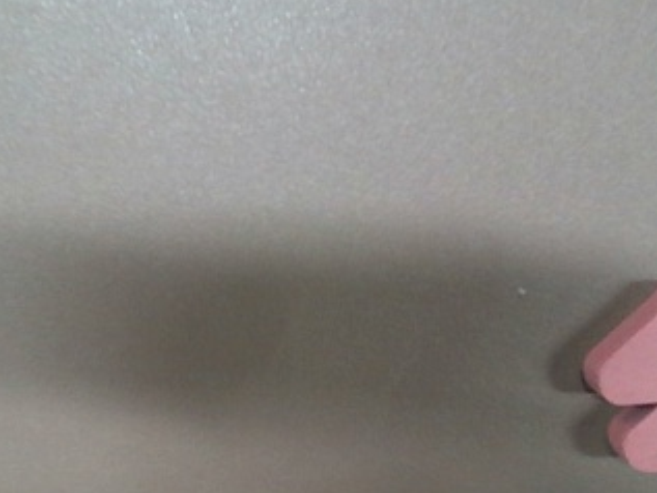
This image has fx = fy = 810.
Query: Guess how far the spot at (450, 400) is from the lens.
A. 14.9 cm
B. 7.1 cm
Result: A.
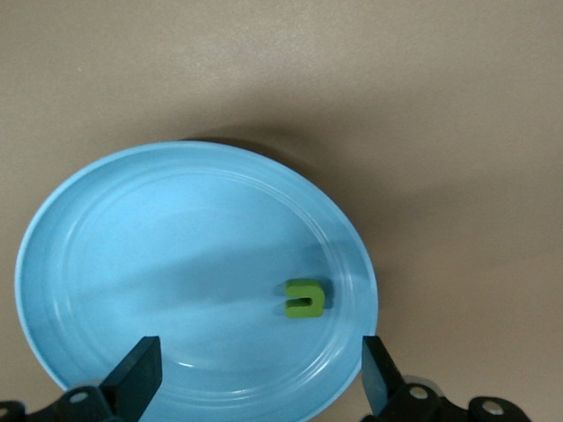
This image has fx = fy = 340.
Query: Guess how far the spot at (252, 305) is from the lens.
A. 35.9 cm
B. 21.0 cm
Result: B.
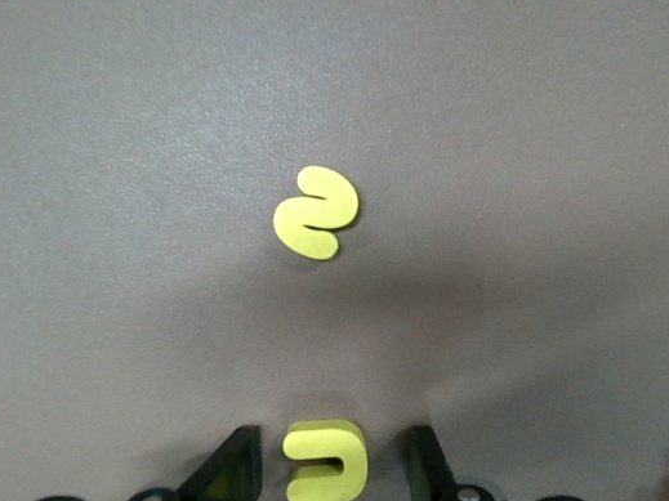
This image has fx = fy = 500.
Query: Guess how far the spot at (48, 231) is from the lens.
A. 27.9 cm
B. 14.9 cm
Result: B.
